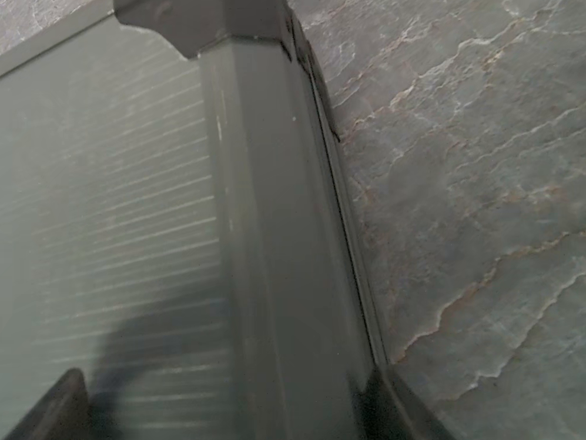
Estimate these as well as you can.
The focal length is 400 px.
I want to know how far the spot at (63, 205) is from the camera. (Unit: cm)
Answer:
10.5 centimeters
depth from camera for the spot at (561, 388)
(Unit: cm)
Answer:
15.6 centimeters
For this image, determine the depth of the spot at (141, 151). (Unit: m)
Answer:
0.099 meters
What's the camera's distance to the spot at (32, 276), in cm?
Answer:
10.4 centimeters
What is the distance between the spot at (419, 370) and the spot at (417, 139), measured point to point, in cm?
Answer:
8.7 centimeters
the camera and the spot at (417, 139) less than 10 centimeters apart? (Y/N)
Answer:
N
